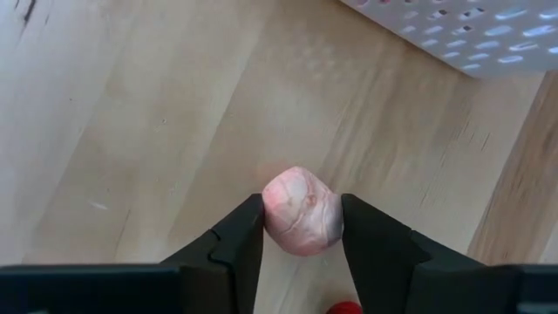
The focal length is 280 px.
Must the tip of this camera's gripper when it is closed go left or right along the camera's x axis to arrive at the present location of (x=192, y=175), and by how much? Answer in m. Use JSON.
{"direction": "left", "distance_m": 0.046}

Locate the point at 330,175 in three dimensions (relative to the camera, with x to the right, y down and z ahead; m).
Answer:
(0.022, 0.007, 0.124)

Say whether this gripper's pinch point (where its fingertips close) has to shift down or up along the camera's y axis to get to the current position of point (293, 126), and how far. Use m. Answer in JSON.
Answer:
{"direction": "up", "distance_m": 0.033}

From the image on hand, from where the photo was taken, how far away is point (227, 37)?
0.112 m

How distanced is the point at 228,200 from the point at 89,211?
0.053 metres

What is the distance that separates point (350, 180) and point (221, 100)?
0.213ft

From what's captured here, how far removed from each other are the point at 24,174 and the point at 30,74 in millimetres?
37

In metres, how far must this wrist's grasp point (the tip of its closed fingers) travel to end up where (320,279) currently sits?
0.040

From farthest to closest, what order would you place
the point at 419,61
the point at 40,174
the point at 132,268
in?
the point at 419,61 > the point at 40,174 > the point at 132,268

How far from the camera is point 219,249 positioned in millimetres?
63

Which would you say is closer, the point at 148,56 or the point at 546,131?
the point at 148,56

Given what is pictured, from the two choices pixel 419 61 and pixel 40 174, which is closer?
pixel 40 174

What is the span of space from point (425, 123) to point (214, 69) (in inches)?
3.81

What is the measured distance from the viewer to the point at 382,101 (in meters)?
0.126

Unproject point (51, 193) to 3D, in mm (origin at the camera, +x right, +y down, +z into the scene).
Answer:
(-87, 13, 105)

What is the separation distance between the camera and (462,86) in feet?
0.434

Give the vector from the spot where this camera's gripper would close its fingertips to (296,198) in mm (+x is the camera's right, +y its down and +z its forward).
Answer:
(-5, -6, -13)

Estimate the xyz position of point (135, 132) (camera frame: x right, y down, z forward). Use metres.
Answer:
(-0.056, -0.011, 0.109)

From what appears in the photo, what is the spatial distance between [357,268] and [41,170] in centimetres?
11.8

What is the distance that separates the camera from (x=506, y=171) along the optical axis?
14.0cm

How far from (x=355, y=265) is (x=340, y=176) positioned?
0.147ft

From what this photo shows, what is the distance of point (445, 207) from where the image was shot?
135 mm

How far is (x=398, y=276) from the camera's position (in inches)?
2.52

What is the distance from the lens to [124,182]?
11.0cm

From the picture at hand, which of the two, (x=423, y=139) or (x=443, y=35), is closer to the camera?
(x=443, y=35)

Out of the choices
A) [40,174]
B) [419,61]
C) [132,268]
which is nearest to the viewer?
[132,268]

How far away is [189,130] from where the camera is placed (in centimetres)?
11.2
